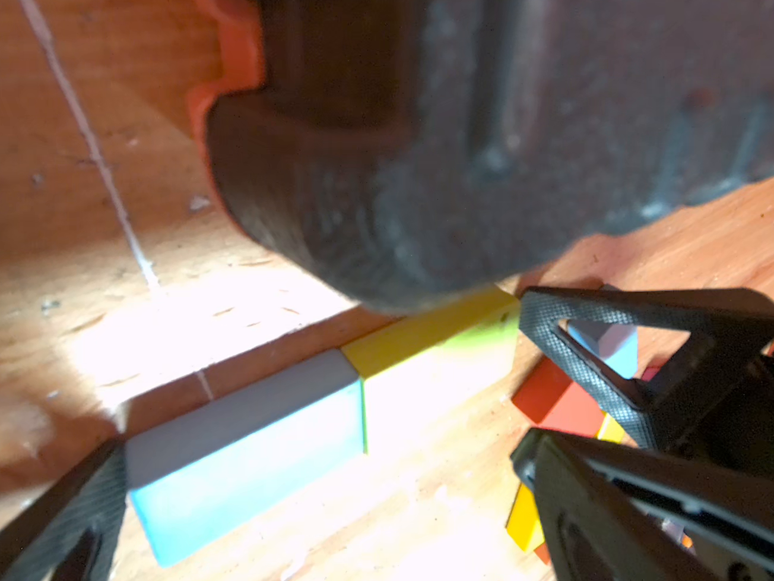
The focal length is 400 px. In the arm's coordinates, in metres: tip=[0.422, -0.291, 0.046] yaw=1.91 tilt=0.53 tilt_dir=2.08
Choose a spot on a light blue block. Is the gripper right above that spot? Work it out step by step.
Light blue block: pixel (214, 466)
Going straight down, the gripper lands at: (312, 431)
Gap right in the picture ≈ -0.025 m
Gap up in the picture ≈ 0.002 m
Picture right, in the arm's axes = (cos(yaw), sin(yaw)) = (cos(1.91), sin(1.91)) = (-0.333, 0.943)
Picture up, in the arm's axes = (-sin(yaw), cos(yaw)) = (-0.943, -0.333)
Move = gap right × picture right + gap up × picture up = -0.025 × (-0.333, 0.943) + 0.002 × (-0.943, -0.333) = (0.006, -0.024) m
New position = tip + move = (0.422, -0.291) + (0.006, -0.024) = (0.428, -0.315) m
Length of the move = √(0.006² + (-0.024)²) = 0.025 m
Lined up (within 0.02 m)? 0.025 ≥ 0.02, so no
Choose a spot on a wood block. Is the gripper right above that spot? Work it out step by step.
Wood block: pixel (440, 354)
Going straight down, the gripper lands at: (312, 431)
Gap right in the picture ≈ 0.041 m
Gap up in the picture ≈ 0.008 m
Picture right, in the arm's axes = (cos(yaw), sin(yaw)) = (cos(1.91), sin(1.91)) = (-0.333, 0.943)
Picture up, in the arm's axes = (-sin(yaw), cos(yaw)) = (-0.943, -0.333)
Move = gap right × picture right + gap up × picture up = 0.041 × (-0.333, 0.943) + 0.008 × (-0.943, -0.333) = (-0.021, 0.036) m
New position = tip + move = (0.422, -0.291) + (-0.021, 0.036) = (0.401, -0.255) m
Length of the move = √((-0.021)² + 0.036²) = 0.042 m
Lined up (within 0.02 m)? 0.042 ≥ 0.02, so no
